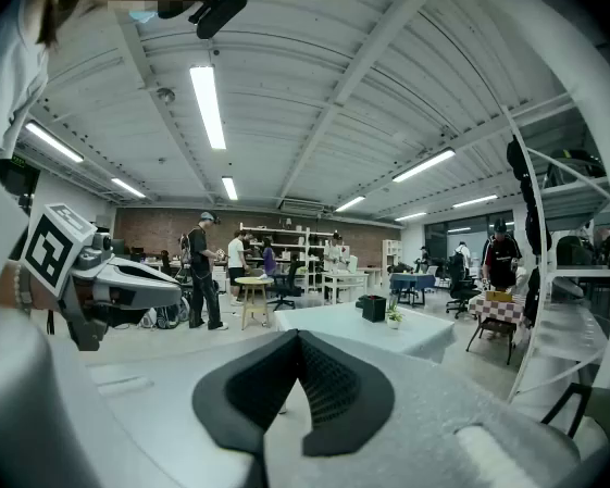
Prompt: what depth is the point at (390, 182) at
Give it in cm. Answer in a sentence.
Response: Looking through the camera, the point at (390, 182) is about 310.1 centimeters away.

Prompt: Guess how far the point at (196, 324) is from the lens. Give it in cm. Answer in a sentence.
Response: The camera sees the point at (196, 324) at a depth of 192.3 centimeters.

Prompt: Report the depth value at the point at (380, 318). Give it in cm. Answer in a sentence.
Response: Measured from the camera, the point at (380, 318) is 75.2 centimeters away.

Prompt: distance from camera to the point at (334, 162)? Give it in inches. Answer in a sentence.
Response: Looking through the camera, the point at (334, 162) is about 114.1 inches away.

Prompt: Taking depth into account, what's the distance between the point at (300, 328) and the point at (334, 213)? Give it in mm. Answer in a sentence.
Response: The vector from the point at (300, 328) to the point at (334, 213) has a length of 4916 millimeters.

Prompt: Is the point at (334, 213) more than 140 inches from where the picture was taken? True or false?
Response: True.

